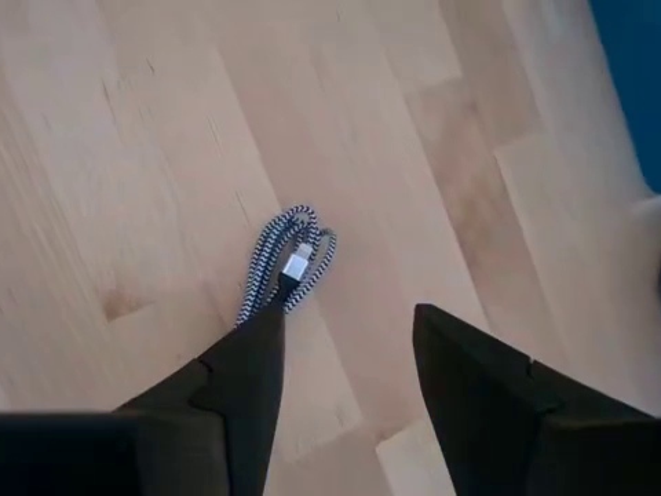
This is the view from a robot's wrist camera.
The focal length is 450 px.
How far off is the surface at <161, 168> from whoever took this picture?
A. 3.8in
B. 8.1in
B.
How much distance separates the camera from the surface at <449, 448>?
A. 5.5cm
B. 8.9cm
B.
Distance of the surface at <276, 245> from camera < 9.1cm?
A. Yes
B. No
B.
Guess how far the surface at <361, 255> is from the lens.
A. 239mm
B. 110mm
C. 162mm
A.
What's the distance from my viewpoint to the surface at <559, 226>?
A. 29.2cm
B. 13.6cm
A.
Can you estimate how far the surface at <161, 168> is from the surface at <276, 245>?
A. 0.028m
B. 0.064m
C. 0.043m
B.
